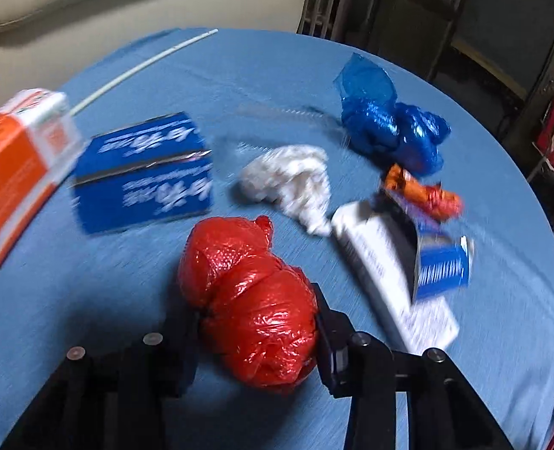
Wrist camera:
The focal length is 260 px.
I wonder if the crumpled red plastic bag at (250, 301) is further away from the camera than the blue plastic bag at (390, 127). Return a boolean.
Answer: false
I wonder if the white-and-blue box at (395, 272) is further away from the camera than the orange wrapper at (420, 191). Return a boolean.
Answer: false
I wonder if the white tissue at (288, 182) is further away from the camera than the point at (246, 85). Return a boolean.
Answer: false
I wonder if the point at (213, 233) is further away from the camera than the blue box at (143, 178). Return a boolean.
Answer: false
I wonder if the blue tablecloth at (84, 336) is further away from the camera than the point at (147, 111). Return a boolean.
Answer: false
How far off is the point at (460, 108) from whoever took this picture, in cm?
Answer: 43.6
